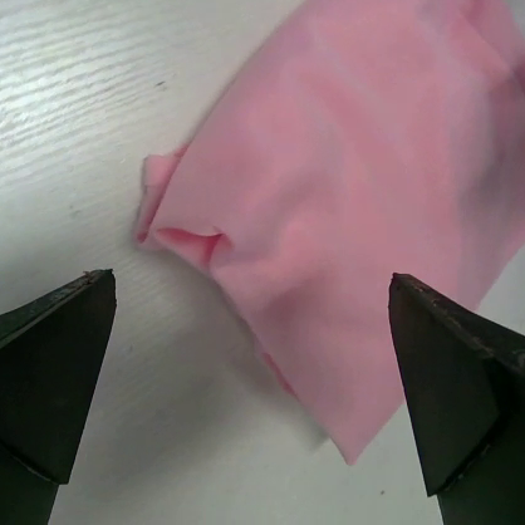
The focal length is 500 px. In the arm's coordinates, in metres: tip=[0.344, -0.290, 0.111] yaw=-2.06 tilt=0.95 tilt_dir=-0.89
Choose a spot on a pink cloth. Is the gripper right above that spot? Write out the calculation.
Pink cloth: pixel (369, 151)
Spot straight below the gripper: (161, 257)
Offset right in the image ≈ 0.095 m
Offset up in the image ≈ 0.052 m
Image right, in the arm's axes = (cos(yaw), sin(yaw)) = (cos(-2.06), sin(-2.06)) = (-0.470, -0.883)
Image up, in the arm's axes = (-sin(yaw), cos(yaw)) = (0.883, -0.470)
Move = offset right × image right + offset up × image up = 0.095 × (-0.470, -0.883) + 0.052 × (0.883, -0.470) = (0.001, -0.108) m
Target = tip + move = (0.344, -0.290) + (0.001, -0.108) = (0.345, -0.398) m
Length of the move = √(0.001² + (-0.108)²) = 0.108 m
Lined up (within 0.02 m)? 0.108 ≥ 0.02, so no
